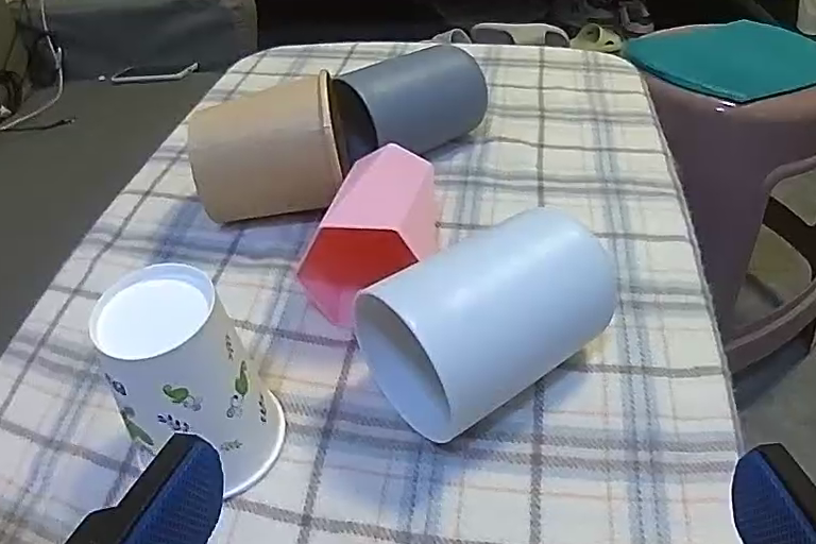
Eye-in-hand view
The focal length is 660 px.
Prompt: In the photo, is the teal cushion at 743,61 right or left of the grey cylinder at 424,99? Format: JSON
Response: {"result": "right"}

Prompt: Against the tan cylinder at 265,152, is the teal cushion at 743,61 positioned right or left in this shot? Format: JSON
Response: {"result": "right"}

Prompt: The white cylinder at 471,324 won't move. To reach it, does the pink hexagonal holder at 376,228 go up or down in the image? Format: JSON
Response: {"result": "down"}

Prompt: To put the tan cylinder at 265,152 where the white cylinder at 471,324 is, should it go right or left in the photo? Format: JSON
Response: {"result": "right"}

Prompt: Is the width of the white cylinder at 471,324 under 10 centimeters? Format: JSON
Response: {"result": true}

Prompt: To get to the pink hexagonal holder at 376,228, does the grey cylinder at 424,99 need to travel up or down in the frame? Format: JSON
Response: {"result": "down"}

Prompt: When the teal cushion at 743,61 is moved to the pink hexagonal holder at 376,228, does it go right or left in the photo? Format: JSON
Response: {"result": "left"}

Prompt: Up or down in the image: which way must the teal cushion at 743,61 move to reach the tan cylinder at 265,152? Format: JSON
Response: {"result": "down"}

